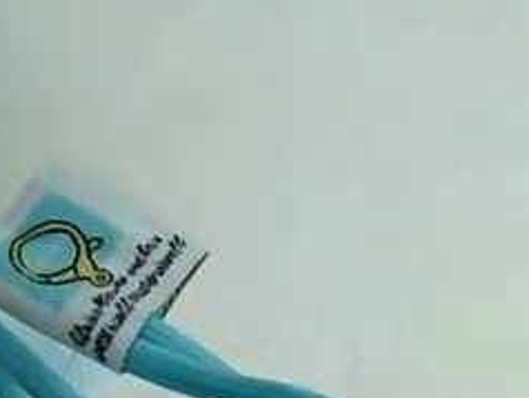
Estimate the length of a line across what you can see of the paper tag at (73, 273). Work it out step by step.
Real span ≈ 2.4 cm
Edges: (43, 332), (108, 206)
Span in the image = √((108 - 43)² + (332 - 206)²) = 142 px
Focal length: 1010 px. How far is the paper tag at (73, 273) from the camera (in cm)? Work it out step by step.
Depth = focal length · real span / span in the image = 1010 · 2.4 / 142 = 17.1 cm
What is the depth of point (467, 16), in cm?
45.0
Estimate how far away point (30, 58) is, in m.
0.403
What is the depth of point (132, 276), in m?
0.167
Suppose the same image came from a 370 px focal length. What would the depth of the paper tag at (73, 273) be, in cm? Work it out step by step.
Depth = focal length · real span / span in the image = 370 · 2.4 / 142 = 6.3 cm
